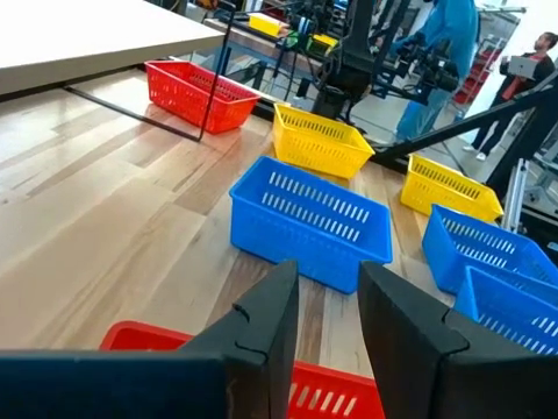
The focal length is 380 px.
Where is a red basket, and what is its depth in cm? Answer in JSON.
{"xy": [333, 393], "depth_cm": 21.1}
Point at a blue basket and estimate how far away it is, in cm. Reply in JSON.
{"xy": [348, 228], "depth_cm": 43.6}
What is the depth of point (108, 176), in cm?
38.7
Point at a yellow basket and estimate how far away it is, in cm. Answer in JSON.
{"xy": [435, 185], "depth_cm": 59.8}
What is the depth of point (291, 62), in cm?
170.7
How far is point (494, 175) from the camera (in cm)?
71.3
